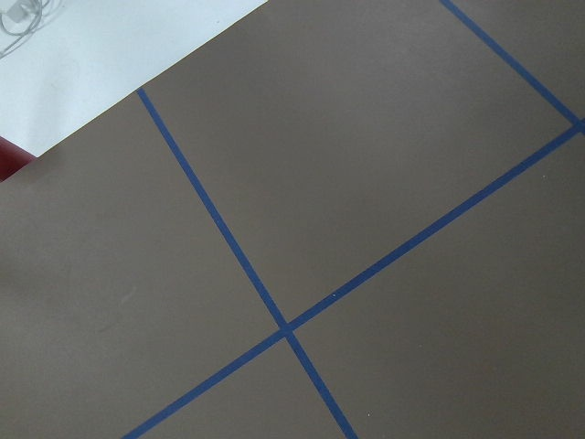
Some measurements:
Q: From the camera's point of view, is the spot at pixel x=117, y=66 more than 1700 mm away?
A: Nope
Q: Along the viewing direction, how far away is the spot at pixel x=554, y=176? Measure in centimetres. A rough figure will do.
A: About 47 cm
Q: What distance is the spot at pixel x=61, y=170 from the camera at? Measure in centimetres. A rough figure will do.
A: About 58 cm
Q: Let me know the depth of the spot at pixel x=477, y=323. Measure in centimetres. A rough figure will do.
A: About 44 cm
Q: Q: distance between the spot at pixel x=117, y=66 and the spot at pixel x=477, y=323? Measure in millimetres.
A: About 691 mm
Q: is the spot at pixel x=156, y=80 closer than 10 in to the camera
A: Nope
